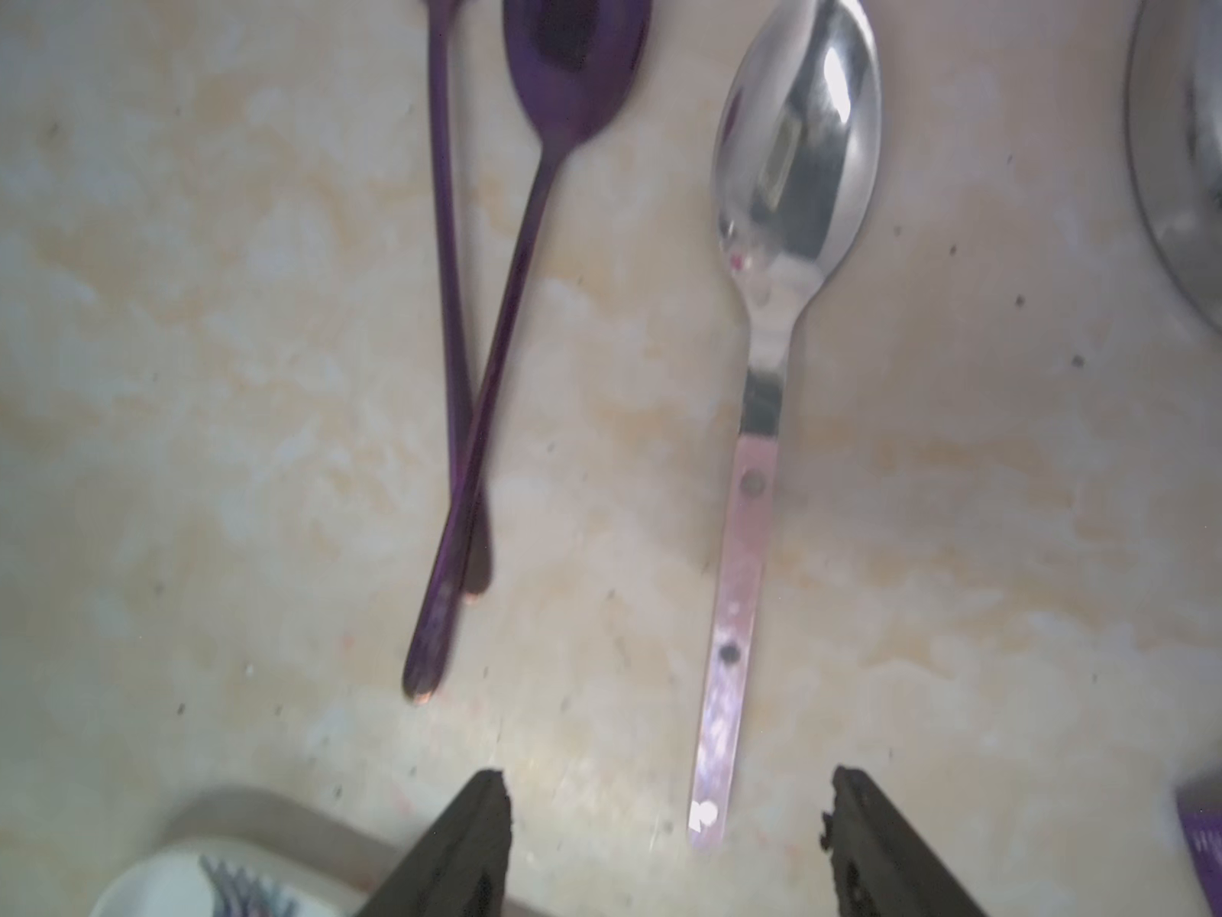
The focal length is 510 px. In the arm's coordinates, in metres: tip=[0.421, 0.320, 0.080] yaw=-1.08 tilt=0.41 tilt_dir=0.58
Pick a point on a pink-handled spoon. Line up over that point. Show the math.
Pink-handled spoon: at (745, 490)
Spot straight below the gripper: (703, 641)
Gap right in the picture: about 0.011 m
Gap up in the picture: about 0.042 m
Picture right, in the arm's axes = (cos(yaw), sin(yaw)) = (cos(-1.08), sin(-1.08)) = (0.471, -0.882)
Picture up, in the arm's axes = (-sin(yaw), cos(yaw)) = (0.882, 0.471)
Move = gap right * picture right + gap up * picture up = 0.011 * (0.471, -0.882) + 0.042 * (0.882, 0.471) = (0.042, 0.010) m
New position = tip + move = (0.421, 0.320) + (0.042, 0.010) = (0.463, 0.330) m
Length of the move = sqrt(0.042^2 + 0.010^2) = 0.043 m
Lined up already (within 0.02 m)? 0.043 >= 0.02, so no
